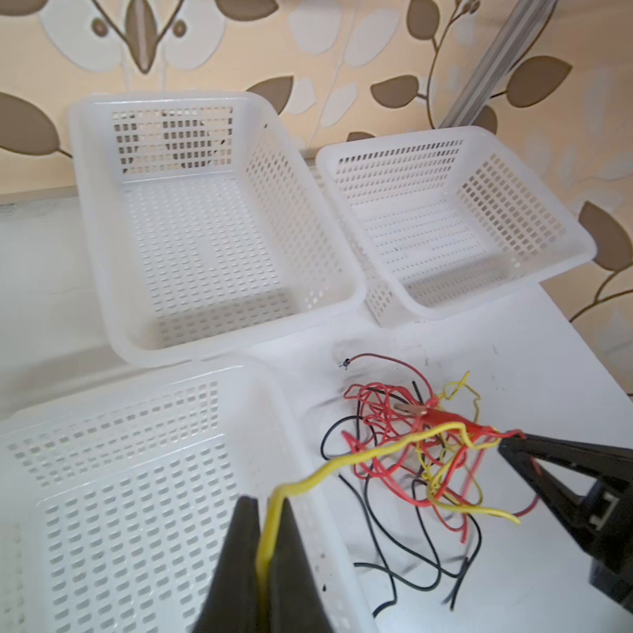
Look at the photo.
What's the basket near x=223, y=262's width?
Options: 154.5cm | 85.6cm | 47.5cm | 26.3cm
26.3cm
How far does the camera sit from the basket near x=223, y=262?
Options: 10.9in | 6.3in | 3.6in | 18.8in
18.8in
